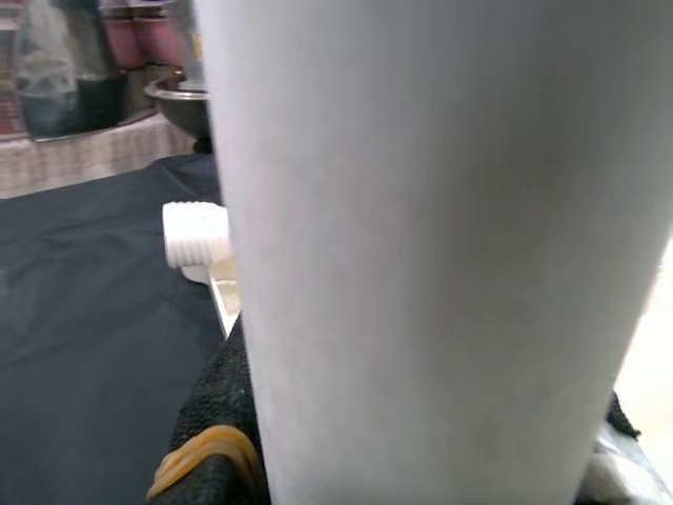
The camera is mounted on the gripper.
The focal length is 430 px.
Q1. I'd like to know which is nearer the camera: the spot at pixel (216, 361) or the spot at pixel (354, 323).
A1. The spot at pixel (354, 323)

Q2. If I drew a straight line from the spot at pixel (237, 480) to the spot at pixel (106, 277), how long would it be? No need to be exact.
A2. 0.32 meters

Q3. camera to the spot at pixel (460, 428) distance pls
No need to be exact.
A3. 0.05 meters

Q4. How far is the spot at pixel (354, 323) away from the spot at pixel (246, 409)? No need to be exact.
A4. 0.03 meters

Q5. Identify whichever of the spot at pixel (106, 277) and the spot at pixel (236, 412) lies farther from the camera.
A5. The spot at pixel (106, 277)

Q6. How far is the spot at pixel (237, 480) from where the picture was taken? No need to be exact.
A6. 0.06 meters

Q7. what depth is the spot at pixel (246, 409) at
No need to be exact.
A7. 0.07 meters

